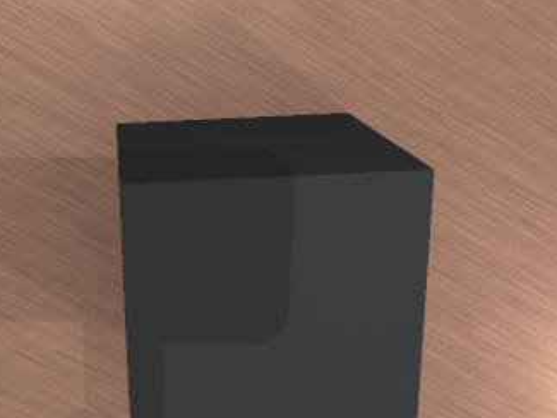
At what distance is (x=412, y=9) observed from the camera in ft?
0.728

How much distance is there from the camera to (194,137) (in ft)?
0.650

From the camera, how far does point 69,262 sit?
0.224 metres

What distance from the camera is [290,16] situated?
0.216 m

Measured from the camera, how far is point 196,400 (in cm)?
17.5
